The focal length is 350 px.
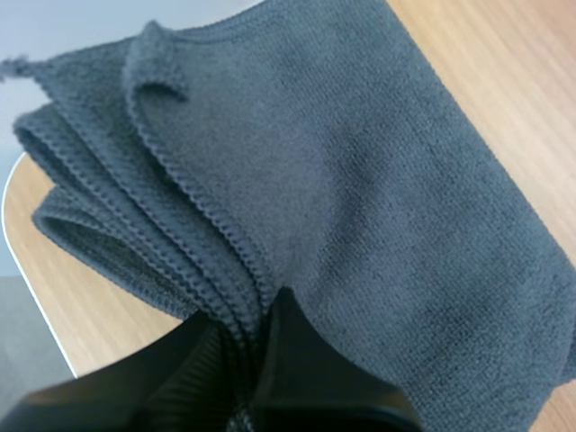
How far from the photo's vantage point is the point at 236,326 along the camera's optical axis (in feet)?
0.33

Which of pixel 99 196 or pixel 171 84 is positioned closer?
pixel 99 196

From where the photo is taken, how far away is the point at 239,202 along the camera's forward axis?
0.424 feet

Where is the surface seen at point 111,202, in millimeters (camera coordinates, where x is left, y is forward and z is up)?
(50, 96, 3)

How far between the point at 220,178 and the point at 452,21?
154 millimetres

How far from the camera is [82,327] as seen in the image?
17.7 cm

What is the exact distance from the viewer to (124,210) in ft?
0.32

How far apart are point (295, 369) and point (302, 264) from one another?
0.263 ft

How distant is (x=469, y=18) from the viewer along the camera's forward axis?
0.604 feet

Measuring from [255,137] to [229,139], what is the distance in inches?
0.46

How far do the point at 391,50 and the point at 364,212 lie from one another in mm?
77

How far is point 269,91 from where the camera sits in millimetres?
154

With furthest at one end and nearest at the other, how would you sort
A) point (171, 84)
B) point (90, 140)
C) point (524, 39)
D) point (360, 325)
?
point (524, 39) > point (360, 325) > point (171, 84) > point (90, 140)

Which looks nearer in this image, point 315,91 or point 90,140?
point 90,140

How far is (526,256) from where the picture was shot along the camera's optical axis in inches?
5.97

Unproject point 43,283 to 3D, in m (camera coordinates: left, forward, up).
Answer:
(0.130, 0.180, -0.036)

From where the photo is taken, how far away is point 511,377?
0.470 ft

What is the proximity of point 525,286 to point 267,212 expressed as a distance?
115mm

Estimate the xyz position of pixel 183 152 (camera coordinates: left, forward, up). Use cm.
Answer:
(3.8, 12.0, 2.1)

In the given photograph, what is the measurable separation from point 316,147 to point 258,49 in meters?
0.05

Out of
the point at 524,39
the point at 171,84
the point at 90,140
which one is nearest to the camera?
the point at 90,140

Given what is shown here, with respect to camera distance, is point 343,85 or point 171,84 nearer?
point 171,84

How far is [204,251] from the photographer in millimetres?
102
